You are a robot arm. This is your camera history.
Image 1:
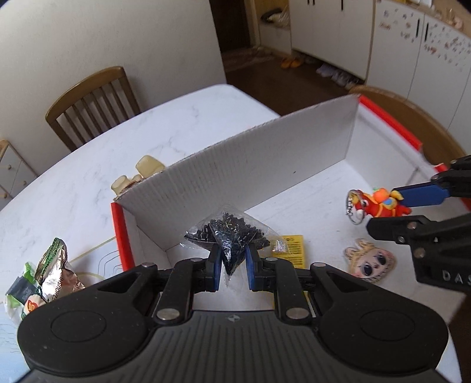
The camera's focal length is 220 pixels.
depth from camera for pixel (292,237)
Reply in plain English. Pixel (292,237) has a depth from the camera of 20.1 centimeters.
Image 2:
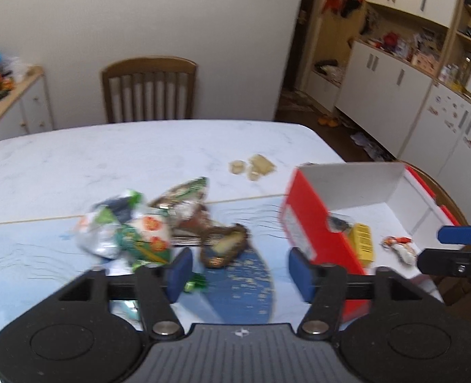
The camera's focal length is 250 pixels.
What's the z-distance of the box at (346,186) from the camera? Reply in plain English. From the lens, the box at (346,186) is about 41.7 centimeters away.
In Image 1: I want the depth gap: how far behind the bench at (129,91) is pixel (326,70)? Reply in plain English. The offset in depth of pixel (326,70) relative to the bench at (129,91) is 96.3 centimeters.
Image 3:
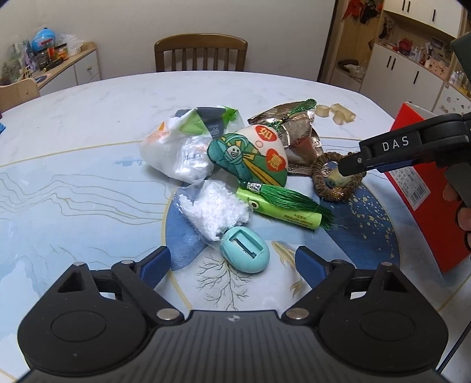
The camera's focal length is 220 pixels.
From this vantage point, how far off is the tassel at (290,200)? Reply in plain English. The range from the camera to the tassel at (290,200) is 18.9 centimeters.
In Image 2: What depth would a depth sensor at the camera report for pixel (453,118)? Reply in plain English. The camera depth at pixel (453,118) is 127.2 centimeters.
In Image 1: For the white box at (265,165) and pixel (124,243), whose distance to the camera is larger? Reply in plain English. When the white box at (265,165) and pixel (124,243) are compared by camera distance, the farther is the white box at (265,165).
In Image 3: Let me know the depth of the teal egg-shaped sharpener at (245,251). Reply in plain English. From where the picture was taken, the teal egg-shaped sharpener at (245,251) is about 15.6 centimeters away.
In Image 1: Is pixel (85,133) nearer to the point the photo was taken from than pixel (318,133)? No.
